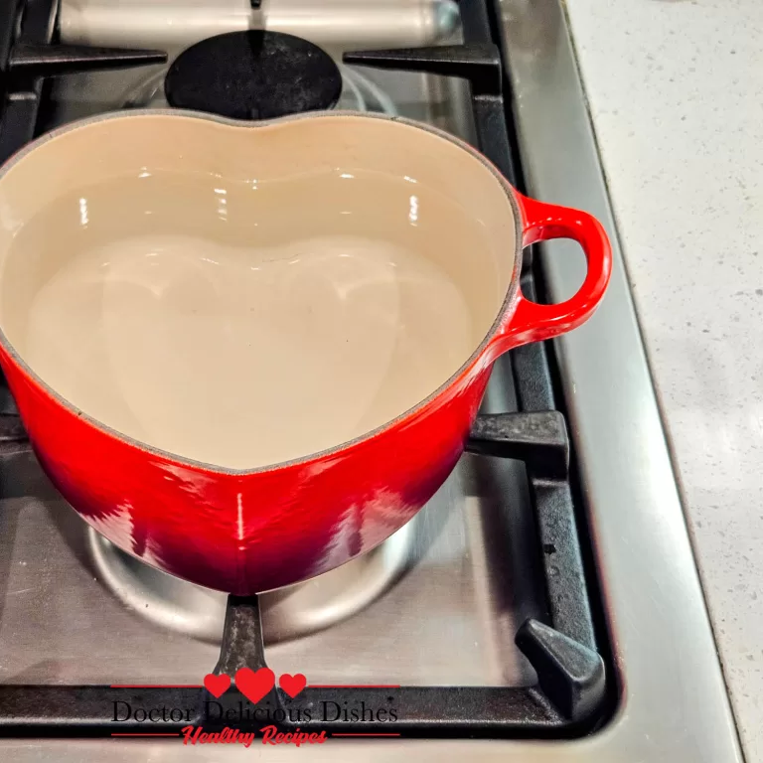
the burner cap @ (253, 76) tip-to-tip length: 0.086 m
real distance the gas burner @ (277, 603) to the burner grate @ (242, 625): 0.042 m
greater camera distance (the burner grate @ (242, 625), the enameled cast iron pot): The enameled cast iron pot
the gas burner @ (277, 603) camera distance: 0.550 m
